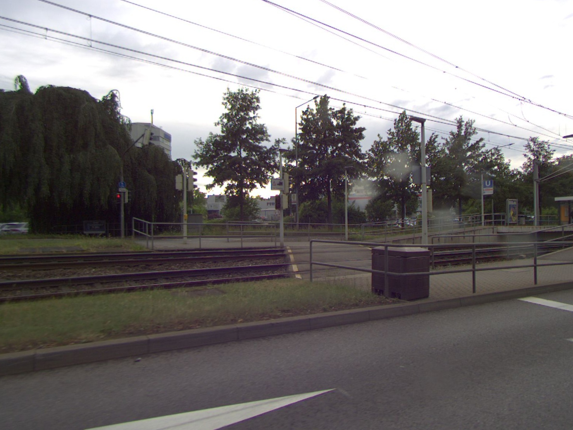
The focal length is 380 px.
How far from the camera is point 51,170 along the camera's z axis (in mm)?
24050

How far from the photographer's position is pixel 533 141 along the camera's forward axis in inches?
2463

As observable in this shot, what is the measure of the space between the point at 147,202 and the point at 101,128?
577 centimetres

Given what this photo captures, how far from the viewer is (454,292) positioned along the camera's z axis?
271 inches

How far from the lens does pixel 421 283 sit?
6619 mm

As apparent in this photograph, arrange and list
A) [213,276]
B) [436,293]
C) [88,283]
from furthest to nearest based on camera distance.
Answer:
[213,276] → [88,283] → [436,293]

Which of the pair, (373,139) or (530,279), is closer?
(530,279)

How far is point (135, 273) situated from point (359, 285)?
5235 millimetres

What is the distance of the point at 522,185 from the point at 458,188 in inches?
709

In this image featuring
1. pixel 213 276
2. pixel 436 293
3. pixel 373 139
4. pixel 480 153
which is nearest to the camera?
pixel 436 293

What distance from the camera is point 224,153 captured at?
98.0 feet

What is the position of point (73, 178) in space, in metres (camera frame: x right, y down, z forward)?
(-13.15, -2.19, 23.82)

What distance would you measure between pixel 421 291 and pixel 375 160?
35107 millimetres

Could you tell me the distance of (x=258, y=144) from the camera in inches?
1191

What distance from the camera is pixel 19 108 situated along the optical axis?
932 inches

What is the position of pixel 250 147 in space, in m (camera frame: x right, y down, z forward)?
(-2.83, -5.17, 30.54)

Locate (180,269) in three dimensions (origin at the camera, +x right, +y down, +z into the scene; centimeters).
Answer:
(-266, 131, 964)

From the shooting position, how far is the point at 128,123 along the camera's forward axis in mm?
30352

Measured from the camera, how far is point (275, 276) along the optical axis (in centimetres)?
890

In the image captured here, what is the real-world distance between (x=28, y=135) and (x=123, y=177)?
5889 mm

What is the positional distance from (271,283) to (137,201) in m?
27.1

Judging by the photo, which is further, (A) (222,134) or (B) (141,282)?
(A) (222,134)

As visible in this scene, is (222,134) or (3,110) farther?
(222,134)
